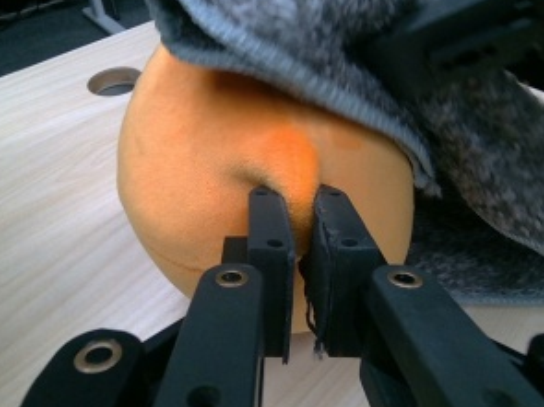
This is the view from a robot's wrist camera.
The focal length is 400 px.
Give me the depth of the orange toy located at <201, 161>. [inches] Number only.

4.0

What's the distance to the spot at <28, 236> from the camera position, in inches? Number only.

9.3

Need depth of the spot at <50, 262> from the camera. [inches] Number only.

8.8

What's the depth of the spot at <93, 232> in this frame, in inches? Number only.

9.4

